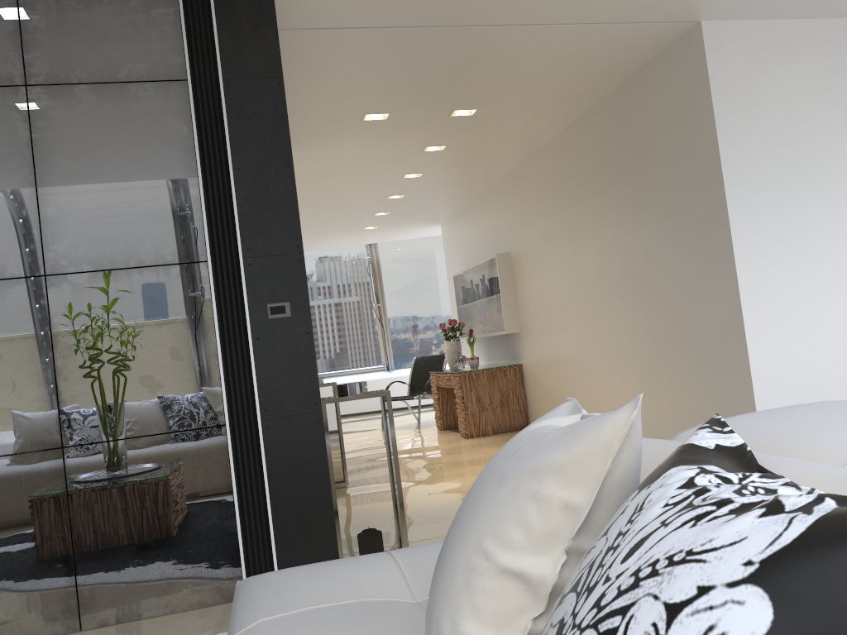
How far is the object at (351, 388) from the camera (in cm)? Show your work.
Edges: (336, 390), (367, 386)
True size ≈ 15.9 cm
Apparent size = sqrt((367 - 336)^2 + (390 - 386)^2) = 31 px
Focal length ≈ 730 px
Depth = focal length * true size / apparent size = 730 * 15.9 / 31 = 374.4 cm
